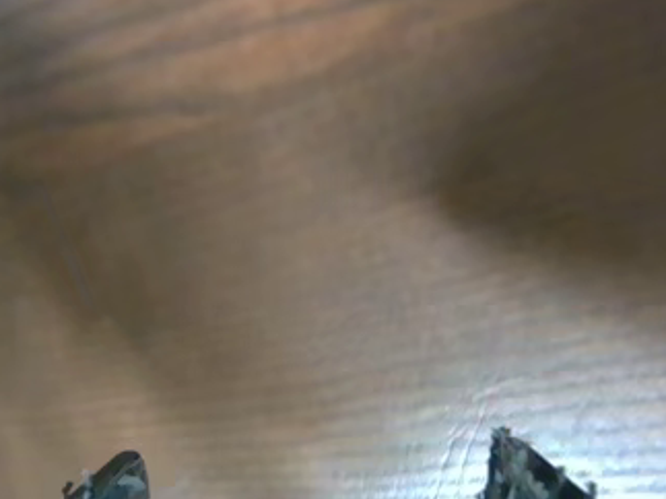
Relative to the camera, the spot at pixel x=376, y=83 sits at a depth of 0.18 metres.
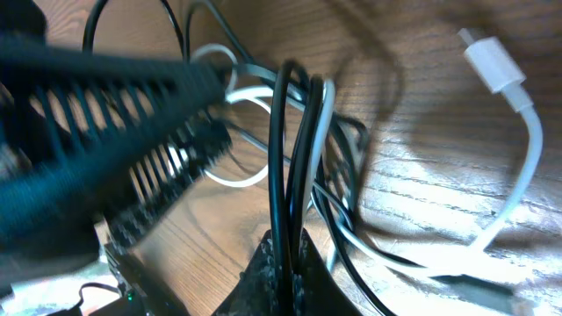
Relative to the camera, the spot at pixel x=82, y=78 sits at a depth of 0.09 metres.
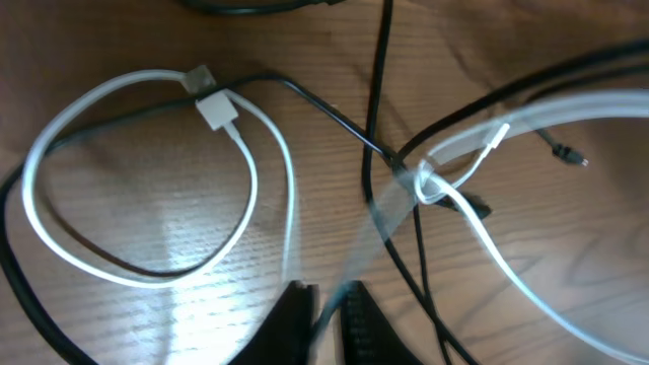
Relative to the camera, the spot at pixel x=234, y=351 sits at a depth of 0.18 metres.
